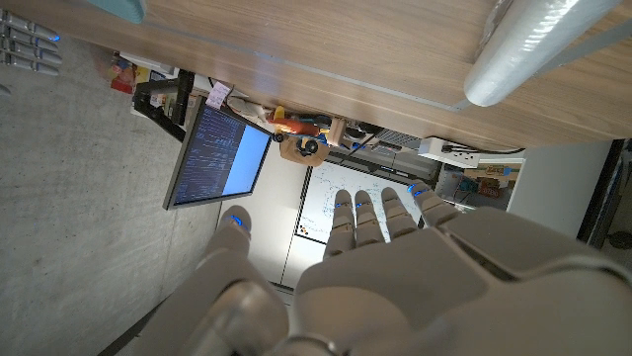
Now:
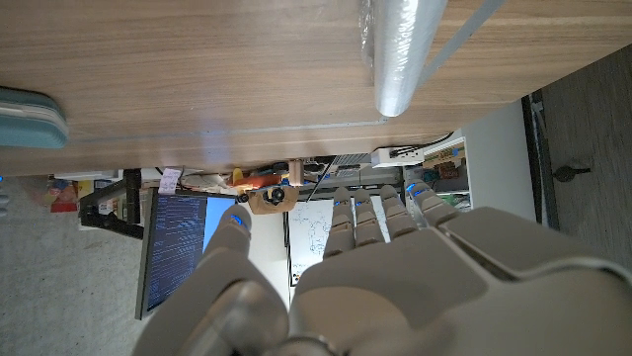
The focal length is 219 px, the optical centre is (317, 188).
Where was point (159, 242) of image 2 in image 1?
[196, 150]
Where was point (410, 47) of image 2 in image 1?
[558, 23]
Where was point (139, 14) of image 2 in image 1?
out of view
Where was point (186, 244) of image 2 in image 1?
[216, 161]
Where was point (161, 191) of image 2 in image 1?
[208, 102]
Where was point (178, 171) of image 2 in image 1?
[227, 89]
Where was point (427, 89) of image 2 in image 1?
[528, 88]
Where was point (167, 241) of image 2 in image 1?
[202, 152]
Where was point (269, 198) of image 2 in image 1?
[301, 146]
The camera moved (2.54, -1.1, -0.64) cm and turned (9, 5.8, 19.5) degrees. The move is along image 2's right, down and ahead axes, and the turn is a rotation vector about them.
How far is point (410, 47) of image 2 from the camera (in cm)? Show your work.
In image 1: (558, 23)
Lens distortion: small, but non-square pixels can throw off triangulation
Estimated depth ≈ 16.5 cm
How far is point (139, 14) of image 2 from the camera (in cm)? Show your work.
In image 1: out of view, so can't triangulate
Estimated depth ≈ 16.6 cm
